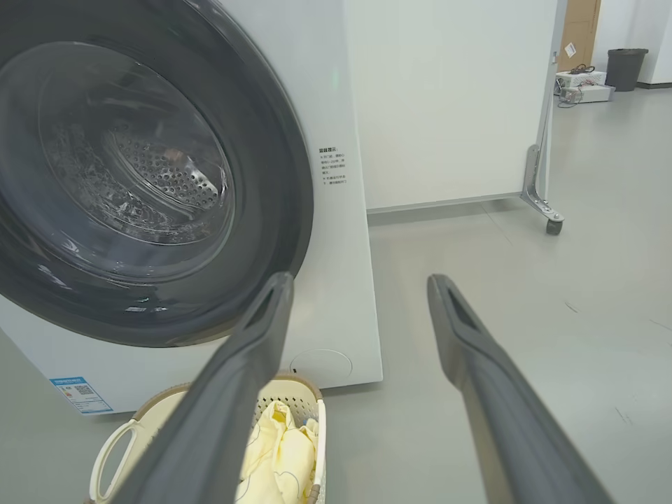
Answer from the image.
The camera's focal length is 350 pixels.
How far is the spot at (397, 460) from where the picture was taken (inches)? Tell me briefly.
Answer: Estimated at 21.0 in.
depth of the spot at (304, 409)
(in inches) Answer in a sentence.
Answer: The spot at (304, 409) sits about 20.8 in away.
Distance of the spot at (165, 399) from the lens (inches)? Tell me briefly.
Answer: Maybe 20.5 in.
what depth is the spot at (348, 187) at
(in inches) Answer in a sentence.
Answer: I'd say 17.1 in.
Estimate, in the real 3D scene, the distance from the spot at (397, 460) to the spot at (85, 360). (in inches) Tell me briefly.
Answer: Roughly 21.3 in in a straight line.
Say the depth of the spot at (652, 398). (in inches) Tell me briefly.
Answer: Approximately 22.0 in.
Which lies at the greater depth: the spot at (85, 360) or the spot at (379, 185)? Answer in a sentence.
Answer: That would be the spot at (379, 185).
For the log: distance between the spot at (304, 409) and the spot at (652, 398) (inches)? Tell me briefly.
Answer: Looks like 24.0 in.
